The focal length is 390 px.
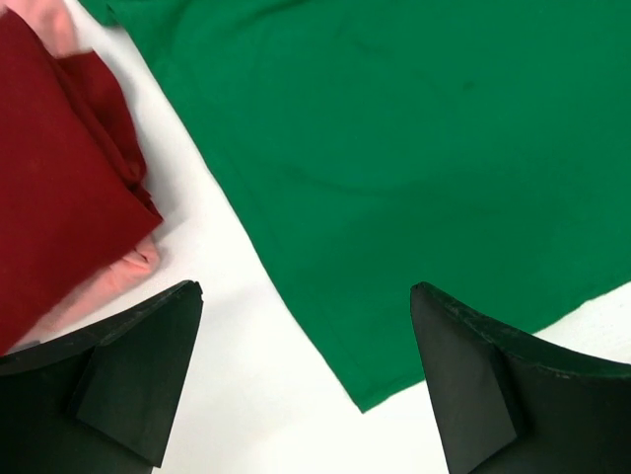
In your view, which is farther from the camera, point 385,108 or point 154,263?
point 154,263

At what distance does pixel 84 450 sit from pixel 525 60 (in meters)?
0.30

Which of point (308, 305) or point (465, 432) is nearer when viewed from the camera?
point (465, 432)

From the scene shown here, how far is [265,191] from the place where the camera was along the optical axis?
0.990ft

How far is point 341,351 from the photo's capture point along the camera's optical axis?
0.30 m

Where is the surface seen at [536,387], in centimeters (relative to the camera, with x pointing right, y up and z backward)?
(3.5, -2.3, -6.1)

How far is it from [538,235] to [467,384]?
213 mm

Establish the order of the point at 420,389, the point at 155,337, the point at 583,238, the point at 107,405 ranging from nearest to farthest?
the point at 107,405 → the point at 155,337 → the point at 583,238 → the point at 420,389

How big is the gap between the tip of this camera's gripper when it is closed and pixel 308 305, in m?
0.16

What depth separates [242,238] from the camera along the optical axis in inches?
12.27

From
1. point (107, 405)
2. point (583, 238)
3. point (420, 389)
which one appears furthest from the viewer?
point (420, 389)

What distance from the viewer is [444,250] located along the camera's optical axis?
278 millimetres

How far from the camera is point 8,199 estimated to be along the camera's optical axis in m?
0.27

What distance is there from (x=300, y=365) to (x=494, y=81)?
255 mm

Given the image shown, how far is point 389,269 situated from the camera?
0.947 ft

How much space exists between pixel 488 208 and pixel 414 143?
6.9 cm

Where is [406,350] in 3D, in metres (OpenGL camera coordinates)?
(0.067, -0.082, -0.293)

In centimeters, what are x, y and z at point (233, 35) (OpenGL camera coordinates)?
(-6.5, 15.8, -29.2)

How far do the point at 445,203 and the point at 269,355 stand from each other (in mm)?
183

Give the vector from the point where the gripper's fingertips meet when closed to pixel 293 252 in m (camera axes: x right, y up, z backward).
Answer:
(-0.014, 0.009, -0.154)

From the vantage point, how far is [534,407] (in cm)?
6.2

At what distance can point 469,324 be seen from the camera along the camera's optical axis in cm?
9.5

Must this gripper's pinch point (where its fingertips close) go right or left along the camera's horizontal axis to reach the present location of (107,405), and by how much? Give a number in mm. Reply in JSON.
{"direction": "left", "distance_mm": 41}

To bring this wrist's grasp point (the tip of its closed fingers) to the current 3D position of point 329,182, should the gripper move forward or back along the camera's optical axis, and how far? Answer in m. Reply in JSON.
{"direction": "forward", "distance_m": 0.140}

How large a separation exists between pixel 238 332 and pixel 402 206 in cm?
16.9

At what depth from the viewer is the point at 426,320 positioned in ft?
0.40

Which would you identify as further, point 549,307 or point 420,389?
point 420,389
